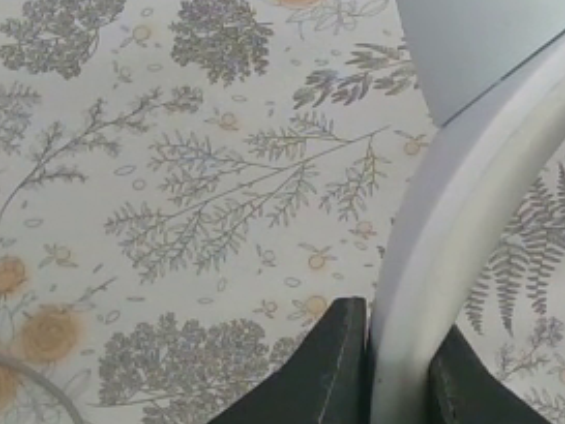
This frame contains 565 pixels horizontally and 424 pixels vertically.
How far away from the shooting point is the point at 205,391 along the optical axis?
44.2cm

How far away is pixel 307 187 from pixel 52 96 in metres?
0.151

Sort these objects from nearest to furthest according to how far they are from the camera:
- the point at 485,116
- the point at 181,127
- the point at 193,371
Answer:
1. the point at 485,116
2. the point at 193,371
3. the point at 181,127

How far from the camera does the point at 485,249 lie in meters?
0.109

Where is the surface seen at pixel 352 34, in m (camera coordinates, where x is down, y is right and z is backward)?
(-0.107, 0.043, -0.492)

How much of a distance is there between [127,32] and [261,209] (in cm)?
13.1

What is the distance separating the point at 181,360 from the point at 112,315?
0.044 metres

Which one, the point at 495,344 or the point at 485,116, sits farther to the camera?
the point at 495,344

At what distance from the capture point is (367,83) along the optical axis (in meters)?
0.485

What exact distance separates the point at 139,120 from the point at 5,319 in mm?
129

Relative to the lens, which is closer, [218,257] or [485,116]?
[485,116]

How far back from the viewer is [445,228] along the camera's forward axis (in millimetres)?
107

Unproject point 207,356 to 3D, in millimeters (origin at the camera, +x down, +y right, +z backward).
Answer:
(78, -39, -447)

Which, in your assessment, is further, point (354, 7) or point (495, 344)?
point (354, 7)

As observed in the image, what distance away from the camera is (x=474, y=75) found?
4.34 inches

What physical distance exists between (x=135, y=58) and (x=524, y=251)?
0.252 m

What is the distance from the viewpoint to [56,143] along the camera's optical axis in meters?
0.473

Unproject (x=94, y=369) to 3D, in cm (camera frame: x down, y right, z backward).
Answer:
(8.3, -9.8, -44.4)

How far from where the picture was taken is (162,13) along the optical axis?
1.613ft

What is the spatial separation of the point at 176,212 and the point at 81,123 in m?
0.074

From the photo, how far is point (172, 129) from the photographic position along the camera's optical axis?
1.560 ft

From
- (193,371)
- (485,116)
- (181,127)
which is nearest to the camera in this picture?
(485,116)

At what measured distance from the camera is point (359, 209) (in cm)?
46.7
